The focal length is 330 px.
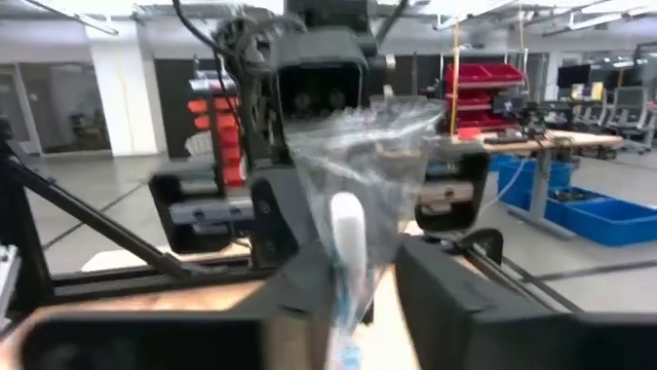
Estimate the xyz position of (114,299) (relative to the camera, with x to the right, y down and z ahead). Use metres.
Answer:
(-0.342, 0.181, 0.518)

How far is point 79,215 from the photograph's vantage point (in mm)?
484

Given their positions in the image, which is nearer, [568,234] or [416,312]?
[416,312]

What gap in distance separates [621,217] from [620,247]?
1.208 feet

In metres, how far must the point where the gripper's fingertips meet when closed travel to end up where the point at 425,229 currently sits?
0.103

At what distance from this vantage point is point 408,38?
14.489 ft

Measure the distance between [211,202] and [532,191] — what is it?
309.7 centimetres

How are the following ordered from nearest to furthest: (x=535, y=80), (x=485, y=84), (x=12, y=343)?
(x=12, y=343) → (x=485, y=84) → (x=535, y=80)

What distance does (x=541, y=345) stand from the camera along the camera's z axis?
0.041 metres

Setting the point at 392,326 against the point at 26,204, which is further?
the point at 26,204

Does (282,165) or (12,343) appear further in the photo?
(12,343)

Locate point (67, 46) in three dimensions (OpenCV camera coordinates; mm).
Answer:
(-3391, -1777, 4214)

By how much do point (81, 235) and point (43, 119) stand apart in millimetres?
2664

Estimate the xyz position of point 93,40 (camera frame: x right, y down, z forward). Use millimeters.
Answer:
(-3066, -1867, 4239)

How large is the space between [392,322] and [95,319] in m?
0.460

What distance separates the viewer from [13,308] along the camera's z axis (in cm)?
48.1

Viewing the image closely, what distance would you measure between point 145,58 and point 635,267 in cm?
536.6

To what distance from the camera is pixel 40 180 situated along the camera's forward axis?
46.0 cm

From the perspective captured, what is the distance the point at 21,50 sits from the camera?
415.3 cm

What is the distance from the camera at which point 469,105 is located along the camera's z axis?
158.92 inches

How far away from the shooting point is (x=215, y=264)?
580 mm

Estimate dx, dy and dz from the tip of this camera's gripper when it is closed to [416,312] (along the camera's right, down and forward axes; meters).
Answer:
(0.011, 0.014, -0.026)

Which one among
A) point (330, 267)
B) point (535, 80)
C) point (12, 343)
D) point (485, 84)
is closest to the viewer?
point (330, 267)

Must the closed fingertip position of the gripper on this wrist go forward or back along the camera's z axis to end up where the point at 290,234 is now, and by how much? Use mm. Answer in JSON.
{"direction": "forward", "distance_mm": 58}

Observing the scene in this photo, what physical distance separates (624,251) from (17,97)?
6.610 metres

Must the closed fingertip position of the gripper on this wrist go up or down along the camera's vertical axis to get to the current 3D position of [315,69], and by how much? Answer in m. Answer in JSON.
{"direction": "up", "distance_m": 0.078}

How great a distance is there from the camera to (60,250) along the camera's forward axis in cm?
258.5
